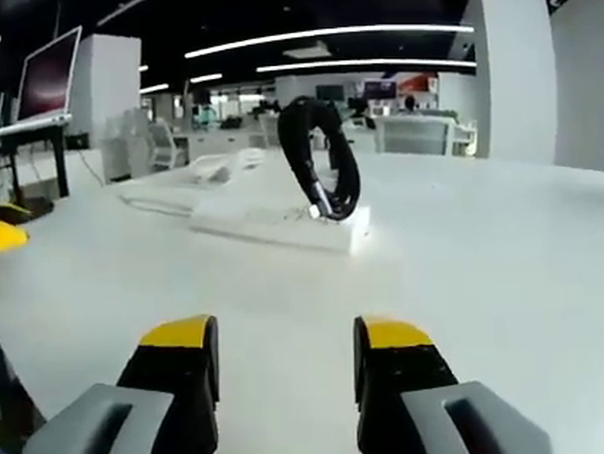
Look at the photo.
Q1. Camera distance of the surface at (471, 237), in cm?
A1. 35 centimeters

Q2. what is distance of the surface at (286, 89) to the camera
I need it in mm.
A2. 5156 millimeters

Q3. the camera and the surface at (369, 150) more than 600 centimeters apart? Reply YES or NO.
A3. NO

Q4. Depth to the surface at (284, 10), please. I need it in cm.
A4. 361 centimeters

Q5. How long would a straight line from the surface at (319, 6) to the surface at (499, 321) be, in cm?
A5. 457 centimeters

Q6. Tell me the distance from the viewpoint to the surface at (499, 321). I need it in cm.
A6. 18 centimeters

